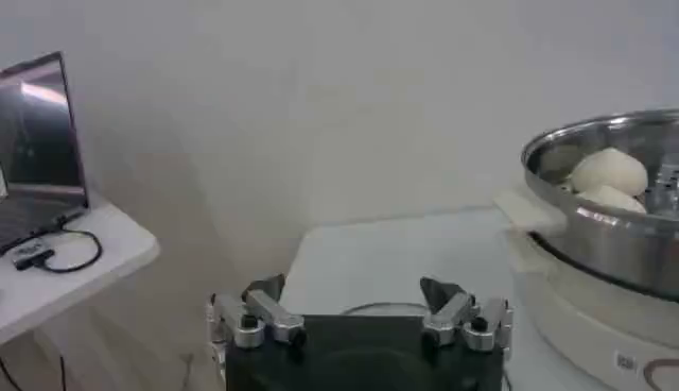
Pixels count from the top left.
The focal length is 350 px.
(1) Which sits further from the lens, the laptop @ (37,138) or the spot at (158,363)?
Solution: spot at (158,363)
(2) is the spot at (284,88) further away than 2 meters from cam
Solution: No
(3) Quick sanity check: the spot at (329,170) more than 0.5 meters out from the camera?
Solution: Yes
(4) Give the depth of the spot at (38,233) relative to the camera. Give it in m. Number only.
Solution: 0.531
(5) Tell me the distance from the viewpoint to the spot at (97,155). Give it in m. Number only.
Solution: 0.852
